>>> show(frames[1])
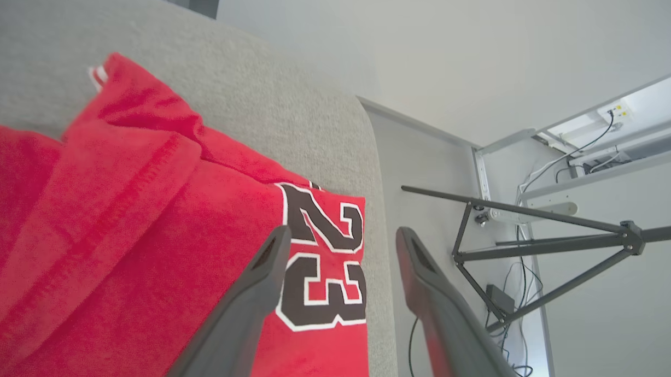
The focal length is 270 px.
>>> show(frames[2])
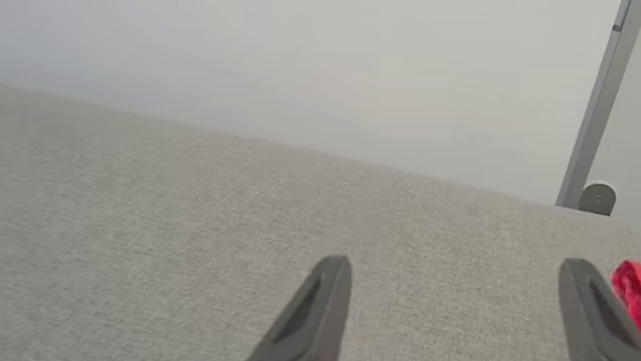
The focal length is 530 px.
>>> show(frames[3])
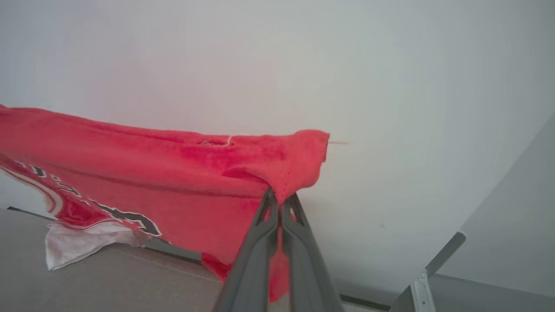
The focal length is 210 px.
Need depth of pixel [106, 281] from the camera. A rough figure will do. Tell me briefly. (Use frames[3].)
Close to 0.21 m.
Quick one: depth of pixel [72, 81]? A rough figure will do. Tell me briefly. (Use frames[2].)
0.74 m or so.
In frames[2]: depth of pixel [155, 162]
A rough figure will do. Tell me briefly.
The camera is 0.39 m from pixel [155, 162].
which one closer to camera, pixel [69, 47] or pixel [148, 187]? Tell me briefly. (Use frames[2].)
It's pixel [148, 187].
